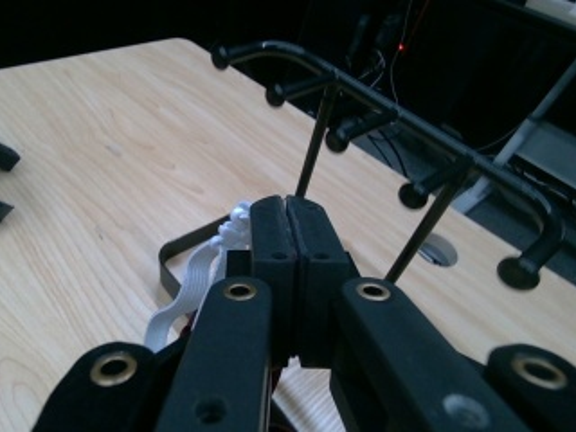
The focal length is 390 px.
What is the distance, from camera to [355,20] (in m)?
1.530

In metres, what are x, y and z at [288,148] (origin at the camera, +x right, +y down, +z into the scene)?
(0.000, -0.087, 0.508)

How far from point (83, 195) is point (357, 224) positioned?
0.936 ft

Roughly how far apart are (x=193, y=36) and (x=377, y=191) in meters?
1.272

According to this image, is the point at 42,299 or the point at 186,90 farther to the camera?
the point at 186,90

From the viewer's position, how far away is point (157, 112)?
0.501 m

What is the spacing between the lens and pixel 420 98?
67.99 inches

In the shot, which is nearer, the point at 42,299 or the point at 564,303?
the point at 42,299

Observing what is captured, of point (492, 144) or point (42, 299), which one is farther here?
point (492, 144)

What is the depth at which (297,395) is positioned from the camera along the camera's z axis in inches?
10.87

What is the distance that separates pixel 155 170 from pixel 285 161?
15.7 cm

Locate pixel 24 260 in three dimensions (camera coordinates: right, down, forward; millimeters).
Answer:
(-220, 37, 305)

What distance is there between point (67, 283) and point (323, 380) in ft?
0.702

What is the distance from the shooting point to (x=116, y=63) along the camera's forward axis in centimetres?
56.7

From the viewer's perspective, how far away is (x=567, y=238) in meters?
1.670

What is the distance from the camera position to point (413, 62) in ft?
5.819

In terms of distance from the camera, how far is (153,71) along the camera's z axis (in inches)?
22.60
